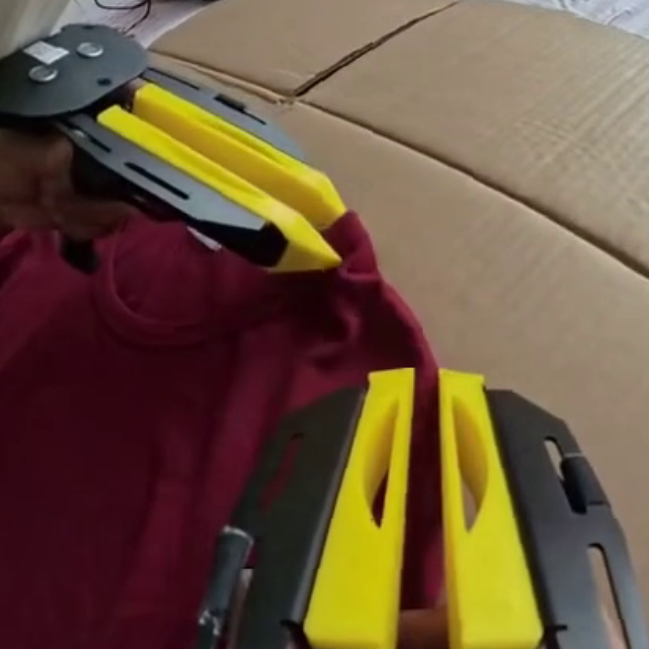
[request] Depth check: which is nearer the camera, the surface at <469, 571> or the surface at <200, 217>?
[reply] surface at <469, 571>
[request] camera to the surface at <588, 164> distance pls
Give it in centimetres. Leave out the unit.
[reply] 21.5
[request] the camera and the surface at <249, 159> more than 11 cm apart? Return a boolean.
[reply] true
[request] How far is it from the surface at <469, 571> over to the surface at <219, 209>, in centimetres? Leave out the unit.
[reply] 14.9
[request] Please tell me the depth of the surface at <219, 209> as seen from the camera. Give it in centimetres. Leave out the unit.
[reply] 16.8
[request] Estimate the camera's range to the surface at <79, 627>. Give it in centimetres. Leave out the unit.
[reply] 17.8
